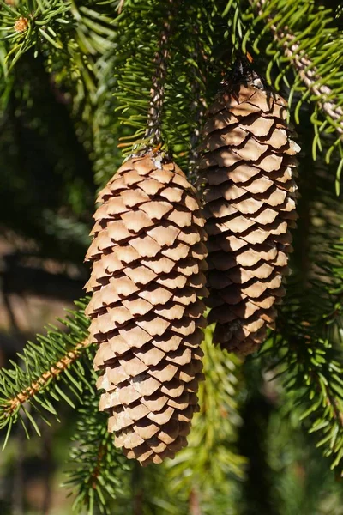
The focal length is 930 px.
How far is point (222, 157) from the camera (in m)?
0.372
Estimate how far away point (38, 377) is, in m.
0.384
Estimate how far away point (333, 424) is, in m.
0.413
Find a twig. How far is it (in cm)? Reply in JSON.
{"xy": [45, 378], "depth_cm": 38.5}
